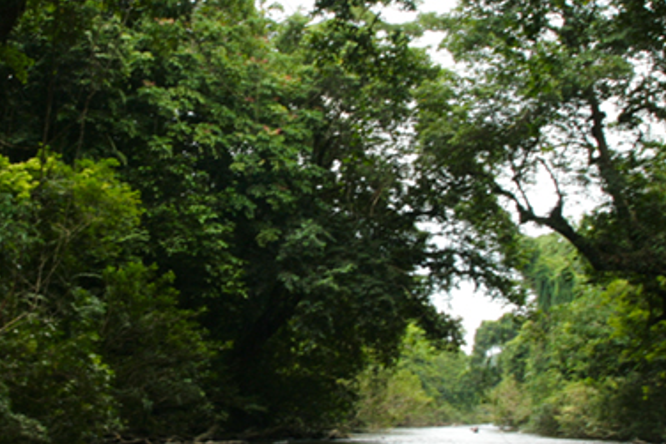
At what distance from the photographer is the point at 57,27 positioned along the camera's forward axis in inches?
751

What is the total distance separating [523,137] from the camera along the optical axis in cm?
2795

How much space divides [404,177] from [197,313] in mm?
8324

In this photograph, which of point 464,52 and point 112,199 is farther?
point 464,52

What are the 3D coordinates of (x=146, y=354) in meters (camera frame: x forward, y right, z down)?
(29.03, -5.84, 4.16)

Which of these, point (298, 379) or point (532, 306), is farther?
point (298, 379)

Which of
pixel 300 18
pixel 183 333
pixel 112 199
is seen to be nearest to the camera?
pixel 112 199

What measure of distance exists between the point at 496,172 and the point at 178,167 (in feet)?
31.6

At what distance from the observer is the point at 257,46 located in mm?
33247

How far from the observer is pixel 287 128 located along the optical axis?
31526 mm

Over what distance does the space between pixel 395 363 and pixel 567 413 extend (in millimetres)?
22699

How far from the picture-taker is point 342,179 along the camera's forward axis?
33893 mm

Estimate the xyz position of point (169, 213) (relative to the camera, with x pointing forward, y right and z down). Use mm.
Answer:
(29832, -5220, -283)

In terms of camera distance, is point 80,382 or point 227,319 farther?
point 227,319

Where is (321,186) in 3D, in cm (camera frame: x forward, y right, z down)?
(3382, -45, -123)

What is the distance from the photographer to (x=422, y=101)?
3065 centimetres

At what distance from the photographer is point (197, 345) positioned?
30278 millimetres

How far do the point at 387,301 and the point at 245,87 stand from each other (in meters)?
8.59

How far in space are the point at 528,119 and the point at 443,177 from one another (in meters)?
4.38

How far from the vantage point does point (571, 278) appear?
3281cm

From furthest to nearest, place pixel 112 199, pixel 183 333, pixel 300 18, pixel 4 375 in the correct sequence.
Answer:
pixel 300 18 → pixel 183 333 → pixel 112 199 → pixel 4 375

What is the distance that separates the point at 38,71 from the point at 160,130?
4343 millimetres

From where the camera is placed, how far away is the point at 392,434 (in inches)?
2440
